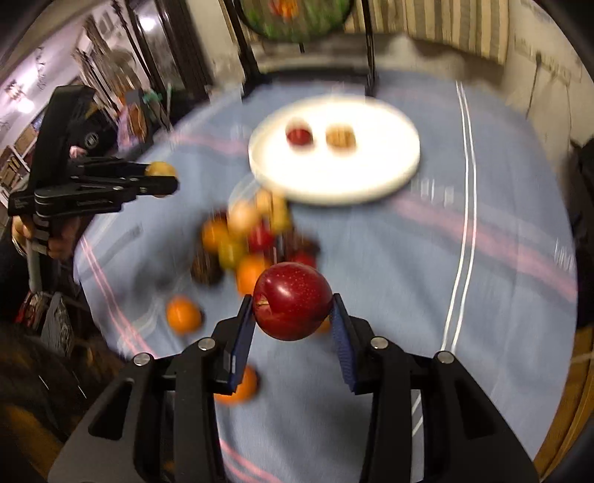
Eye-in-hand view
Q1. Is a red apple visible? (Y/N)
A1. Y

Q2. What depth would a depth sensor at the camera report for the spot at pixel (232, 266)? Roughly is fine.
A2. about 9 inches

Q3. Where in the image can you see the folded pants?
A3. I can't see the folded pants here.

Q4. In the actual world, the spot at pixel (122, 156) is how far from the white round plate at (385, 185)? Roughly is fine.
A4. about 86 inches

